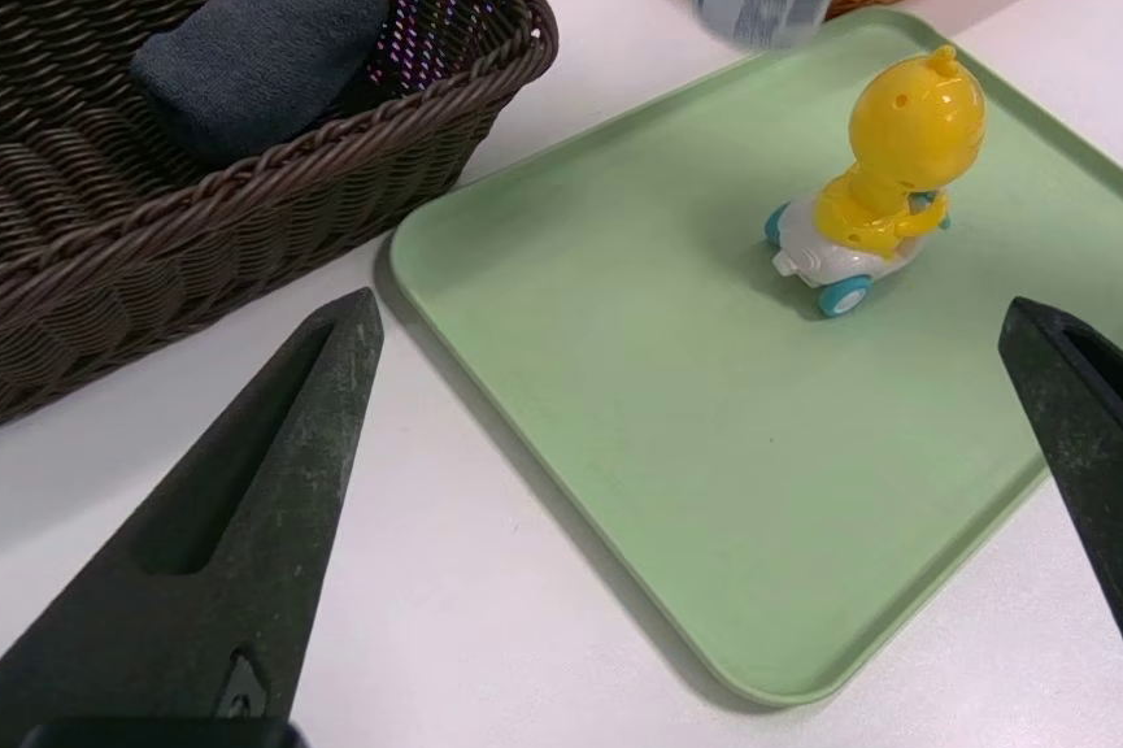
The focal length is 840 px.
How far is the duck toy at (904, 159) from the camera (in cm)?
34.7
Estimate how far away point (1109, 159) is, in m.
0.479
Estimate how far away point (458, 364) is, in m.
0.357
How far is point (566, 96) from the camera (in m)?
0.464
